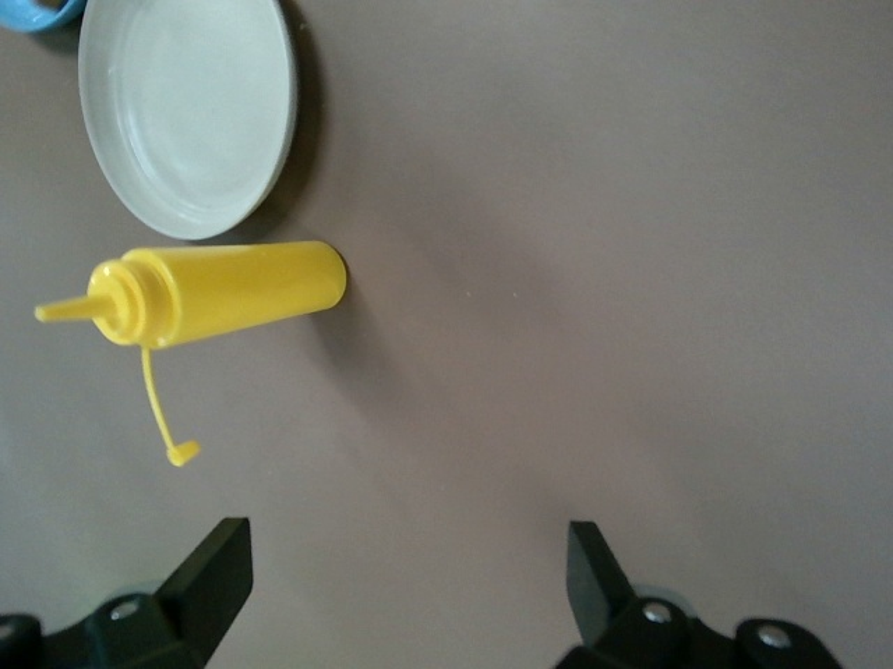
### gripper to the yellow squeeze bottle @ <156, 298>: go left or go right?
left

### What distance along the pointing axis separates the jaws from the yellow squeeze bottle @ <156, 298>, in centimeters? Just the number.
8.5

